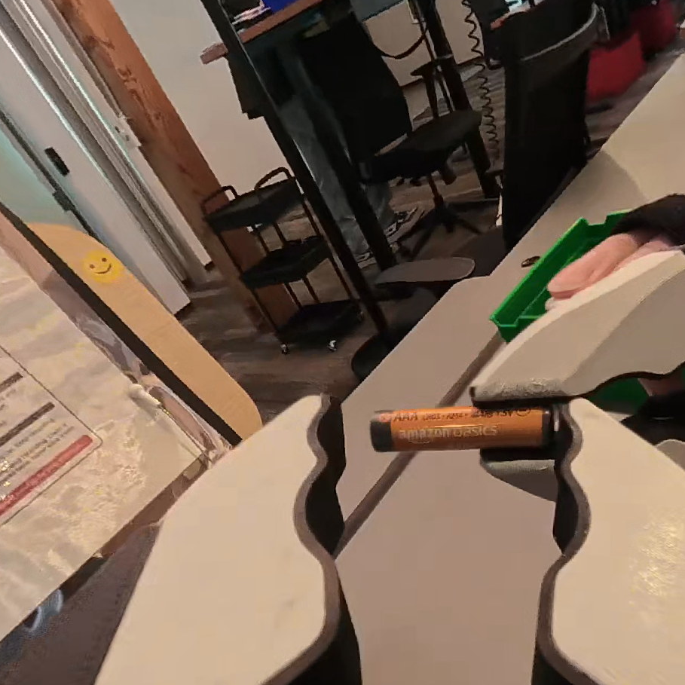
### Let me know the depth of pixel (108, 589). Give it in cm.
8.2 centimeters

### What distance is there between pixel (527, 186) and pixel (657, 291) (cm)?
122.0 centimeters

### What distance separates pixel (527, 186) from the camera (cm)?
126.3 centimeters

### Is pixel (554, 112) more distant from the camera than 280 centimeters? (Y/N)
N

